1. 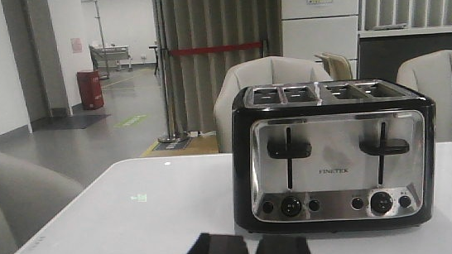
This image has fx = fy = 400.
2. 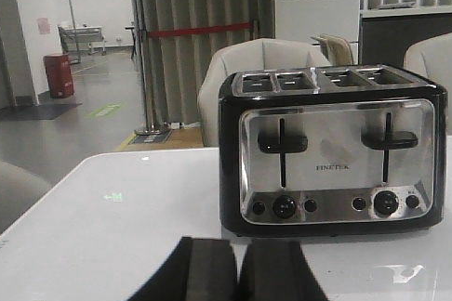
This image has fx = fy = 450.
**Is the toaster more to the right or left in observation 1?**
Right.

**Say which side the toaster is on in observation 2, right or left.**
Right.

